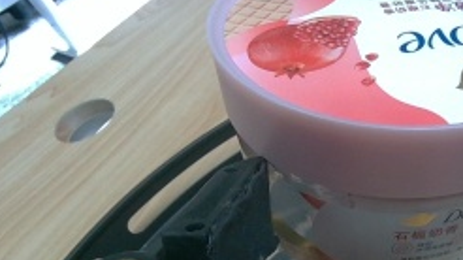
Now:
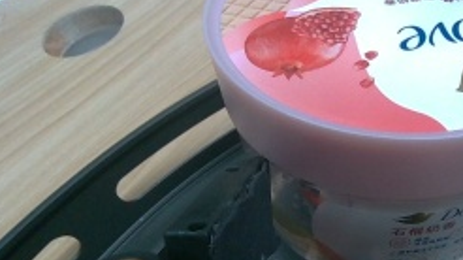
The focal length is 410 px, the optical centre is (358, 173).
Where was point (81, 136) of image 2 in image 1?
[95, 196]
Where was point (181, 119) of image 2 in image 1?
[167, 174]
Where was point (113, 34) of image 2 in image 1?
[108, 119]
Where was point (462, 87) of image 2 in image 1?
moved
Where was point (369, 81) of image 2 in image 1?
moved
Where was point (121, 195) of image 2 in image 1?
[131, 229]
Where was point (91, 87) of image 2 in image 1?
[97, 161]
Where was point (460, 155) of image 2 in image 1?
moved
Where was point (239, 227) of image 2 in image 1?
on the gripper
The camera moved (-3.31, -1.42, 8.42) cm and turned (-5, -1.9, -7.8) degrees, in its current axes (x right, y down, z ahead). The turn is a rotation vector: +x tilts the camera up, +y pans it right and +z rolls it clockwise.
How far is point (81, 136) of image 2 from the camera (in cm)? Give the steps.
In image 1: (95, 196)
Lens distortion: small
With the camera's turn undone = (95, 196) rotated by (5, 1.9, 7.8) degrees = (115, 126)
Disparity in x = 115 − 81 = 34 px
Pixels from centre = 115 − 358 = -243 px
Depth = (focal length × move right − pixels from centre × move ahead) / disparity = (410 × (-3.31) − (-243) × 8.42) / 34 = (-1357.1 − (-2046.06)) / 34 = 688.96 / 34 = 20.3 cm
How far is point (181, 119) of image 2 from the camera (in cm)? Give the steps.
In image 1: (167, 174)
Lens distortion: small
With the camera's turn undone = (167, 174) rotated by (5, 1.9, 7.8) degrees = (186, 114)
Disparity in x = 186 − 181 = 5 px, too small to triangulate
Depth by eye ≈ 15.6 cm
